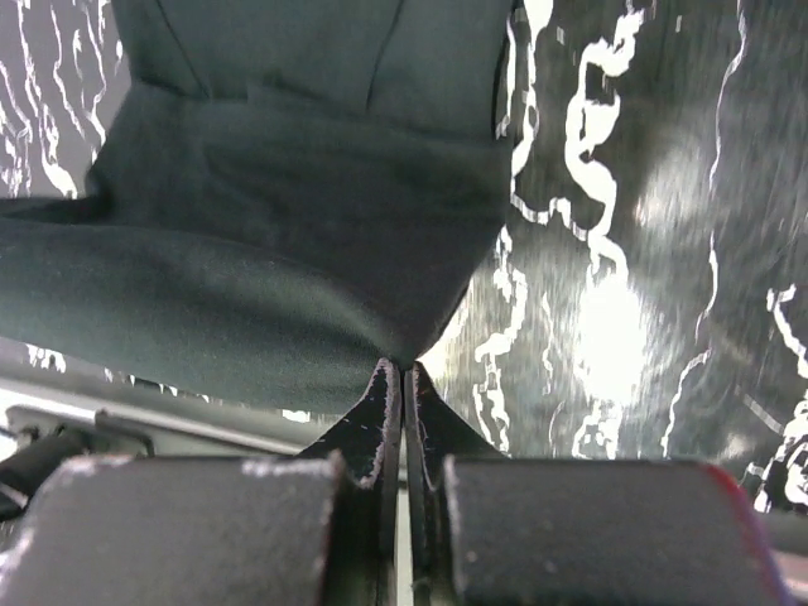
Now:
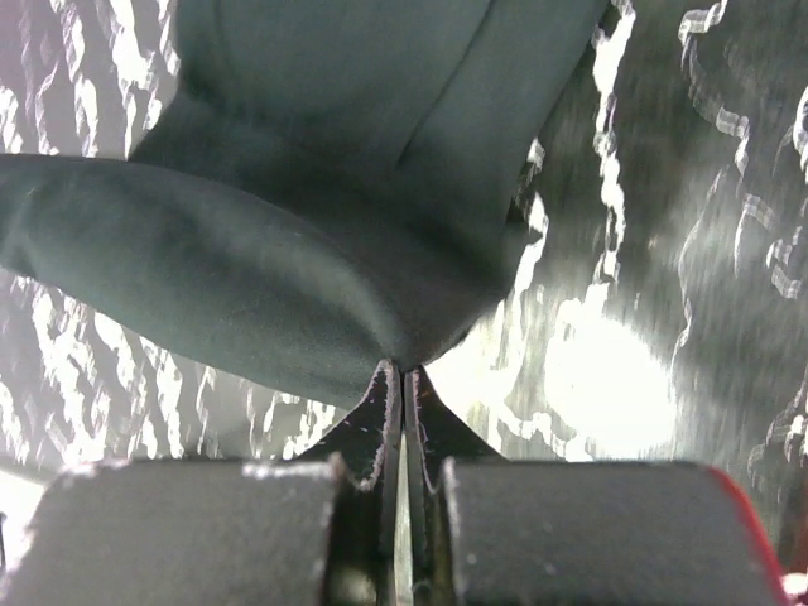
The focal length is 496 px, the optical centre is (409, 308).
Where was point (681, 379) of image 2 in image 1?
[731, 117]
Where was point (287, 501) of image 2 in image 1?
on the gripper
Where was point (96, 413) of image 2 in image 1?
hidden
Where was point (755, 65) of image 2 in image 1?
out of view
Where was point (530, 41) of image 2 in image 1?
out of view
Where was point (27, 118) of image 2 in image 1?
out of view
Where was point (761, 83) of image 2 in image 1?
out of view
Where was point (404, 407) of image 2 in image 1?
on the gripper
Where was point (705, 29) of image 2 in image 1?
out of view
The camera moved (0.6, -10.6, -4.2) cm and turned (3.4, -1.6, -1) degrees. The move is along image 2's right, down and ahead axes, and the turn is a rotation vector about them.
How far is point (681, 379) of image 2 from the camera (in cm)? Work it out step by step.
Match in image 1: (731, 117)
Lens distortion: small
Corrected for the turn = (731, 117) rotated by (-3.4, 1.6, 1) degrees = (747, 153)
Disparity in y = 153 - 379 = -226 px
Pixels from centre = 153 - 308 = -155 px
Depth = (focal length * move down - pixels from centre * move ahead) / disparity = (496 * (-10.6) - (-155) * (-4.2)) / (-226) = (-5257.6 - 651) / (-226) = -5908.6 / (-226) = 26.1 cm
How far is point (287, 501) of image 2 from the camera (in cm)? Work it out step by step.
Match in image 1: it moves with the camera, so can't triangulate
Depth by eye ~ 3.2 cm
